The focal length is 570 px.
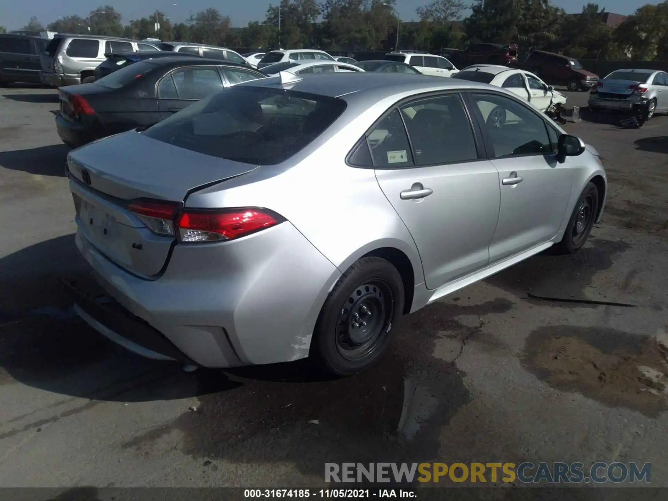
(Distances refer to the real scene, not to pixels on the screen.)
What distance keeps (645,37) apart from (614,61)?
6.03m

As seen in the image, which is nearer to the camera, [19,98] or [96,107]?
[96,107]

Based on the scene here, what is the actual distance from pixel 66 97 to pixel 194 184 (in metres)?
5.85

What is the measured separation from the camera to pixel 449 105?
3.99 meters

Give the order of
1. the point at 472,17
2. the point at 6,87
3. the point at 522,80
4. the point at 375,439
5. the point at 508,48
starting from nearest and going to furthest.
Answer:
the point at 375,439 < the point at 522,80 < the point at 6,87 < the point at 508,48 < the point at 472,17

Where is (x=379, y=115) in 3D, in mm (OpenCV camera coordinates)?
(279, -823, 3455)

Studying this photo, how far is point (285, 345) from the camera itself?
3002mm

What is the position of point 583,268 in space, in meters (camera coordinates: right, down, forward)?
(2.40, 0.17, 5.47)

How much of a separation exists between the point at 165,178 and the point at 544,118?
11.1 feet

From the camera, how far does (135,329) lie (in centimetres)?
299

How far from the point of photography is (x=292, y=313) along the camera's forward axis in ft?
9.57

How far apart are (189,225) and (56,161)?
7.14m

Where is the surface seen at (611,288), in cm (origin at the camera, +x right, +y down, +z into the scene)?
(247, 34, 506)

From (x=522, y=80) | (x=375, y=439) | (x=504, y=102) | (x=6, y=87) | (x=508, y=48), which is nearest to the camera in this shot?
(x=375, y=439)

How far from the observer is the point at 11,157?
351 inches

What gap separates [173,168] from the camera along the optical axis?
9.78 ft

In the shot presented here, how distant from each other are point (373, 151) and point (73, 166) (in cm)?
180

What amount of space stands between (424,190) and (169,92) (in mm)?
5490

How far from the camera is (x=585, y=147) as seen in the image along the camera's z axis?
5375 millimetres

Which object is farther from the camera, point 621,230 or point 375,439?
point 621,230

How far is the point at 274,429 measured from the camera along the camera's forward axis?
10.0 ft

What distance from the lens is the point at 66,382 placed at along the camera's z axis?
3.36 metres

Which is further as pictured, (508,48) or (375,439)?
(508,48)
